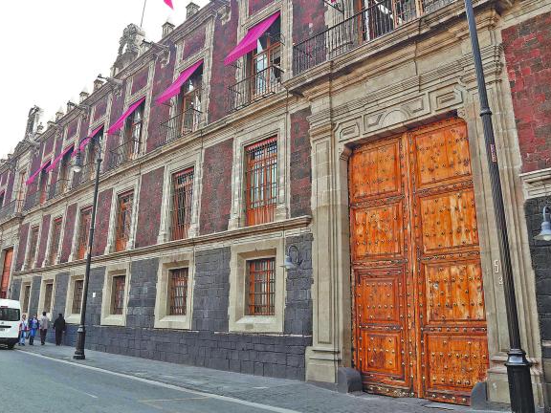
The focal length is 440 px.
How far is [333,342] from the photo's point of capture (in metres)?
9.71

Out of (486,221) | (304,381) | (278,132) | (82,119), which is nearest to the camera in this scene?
(486,221)

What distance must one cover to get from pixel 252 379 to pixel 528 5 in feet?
31.4

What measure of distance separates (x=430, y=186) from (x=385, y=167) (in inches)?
48.9

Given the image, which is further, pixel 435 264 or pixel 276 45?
pixel 276 45

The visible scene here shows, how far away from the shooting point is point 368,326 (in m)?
9.83

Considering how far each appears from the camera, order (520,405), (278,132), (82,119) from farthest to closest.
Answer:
1. (82,119)
2. (278,132)
3. (520,405)

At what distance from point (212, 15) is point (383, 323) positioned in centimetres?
1235

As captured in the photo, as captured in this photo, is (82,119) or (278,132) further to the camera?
(82,119)

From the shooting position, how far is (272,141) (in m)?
12.8

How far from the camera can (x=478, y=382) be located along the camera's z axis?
302 inches

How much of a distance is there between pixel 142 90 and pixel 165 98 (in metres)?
3.87

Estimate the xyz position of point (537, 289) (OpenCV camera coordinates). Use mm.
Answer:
(4200, 1336, 7516)

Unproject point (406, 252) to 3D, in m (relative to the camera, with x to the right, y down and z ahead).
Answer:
(2.72, 0.97, 9.54)

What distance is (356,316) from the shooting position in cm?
1008

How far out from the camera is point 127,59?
2183cm

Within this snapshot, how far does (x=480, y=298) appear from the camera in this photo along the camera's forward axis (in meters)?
8.33

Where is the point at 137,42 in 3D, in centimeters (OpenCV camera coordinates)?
(-719, -853, 2248)

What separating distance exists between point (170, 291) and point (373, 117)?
29.4 feet

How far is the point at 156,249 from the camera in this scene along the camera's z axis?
51.1 ft

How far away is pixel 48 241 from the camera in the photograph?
77.6ft

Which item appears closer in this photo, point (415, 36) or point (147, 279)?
point (415, 36)

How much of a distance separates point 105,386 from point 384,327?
5914 millimetres
